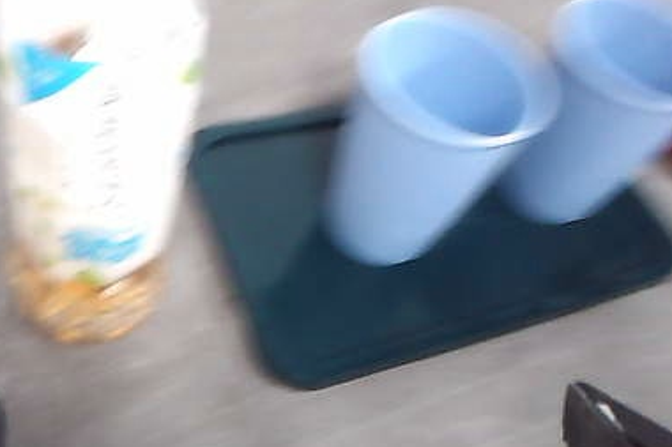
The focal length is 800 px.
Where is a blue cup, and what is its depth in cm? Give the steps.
Location: (457, 92)
Opposite edges: (359, 76), (482, 190)
Apparent span = √((482 - 359)² + (190 - 76)²) = 168 px
Physical span ≈ 7.9 cm
Depth = focal length · physical span / apparent span = 800 · 7.9 / 168 = 37.6 cm
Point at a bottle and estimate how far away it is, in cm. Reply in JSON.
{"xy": [99, 22], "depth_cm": 22.9}
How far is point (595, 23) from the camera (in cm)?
42.7
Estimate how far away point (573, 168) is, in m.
0.436
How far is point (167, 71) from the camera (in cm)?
24.5
